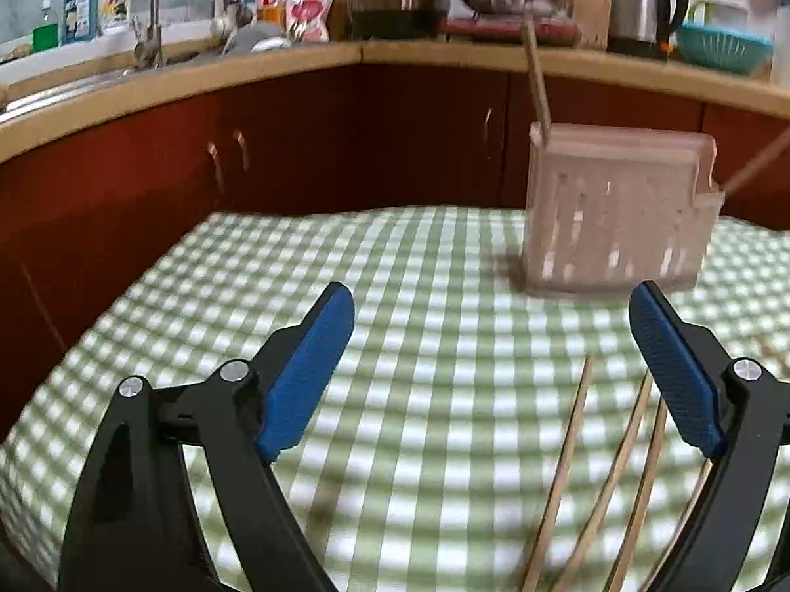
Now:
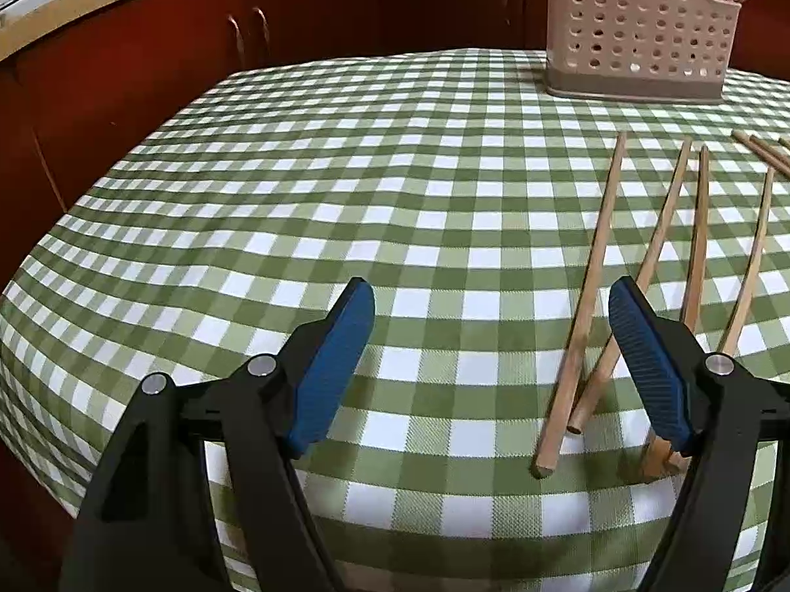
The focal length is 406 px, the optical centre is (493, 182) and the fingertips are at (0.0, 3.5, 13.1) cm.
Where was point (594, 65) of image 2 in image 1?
[569, 270]
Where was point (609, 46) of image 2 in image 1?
[586, 252]
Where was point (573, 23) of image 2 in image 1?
[549, 234]
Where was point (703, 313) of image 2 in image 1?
[636, 556]
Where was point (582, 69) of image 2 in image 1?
[556, 275]
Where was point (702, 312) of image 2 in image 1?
[635, 555]
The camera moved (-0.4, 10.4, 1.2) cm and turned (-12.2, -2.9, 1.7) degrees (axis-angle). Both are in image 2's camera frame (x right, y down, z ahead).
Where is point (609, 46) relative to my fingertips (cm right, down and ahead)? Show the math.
Same point in image 1: (586, 252)
Lens distortion: too large to triangulate
Depth by eye ≈ 32.6 cm
Right of the camera ≈ 10.0 cm
Down from the camera ≈ -11.7 cm
From the fingertips = (right, down, depth) - fingertips = (10.0, -11.7, 32.6) - (0.0, 3.5, 13.1) = (10.0, -15.2, 19.5) cm
Would the fingertips close on that exact spot? no
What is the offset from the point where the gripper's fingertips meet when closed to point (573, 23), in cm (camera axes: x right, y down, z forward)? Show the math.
Same point in image 1: (549, 234)
Lens distortion: too large to triangulate
Depth by eye ≈ 31.8 cm
Right of the camera ≈ 6.7 cm
Down from the camera ≈ -13.3 cm
From the fingertips = (right, down, depth) - fingertips = (6.7, -13.3, 31.8) - (0.0, 3.5, 13.1) = (6.7, -16.8, 18.7) cm
Would the fingertips close on that exact spot? no
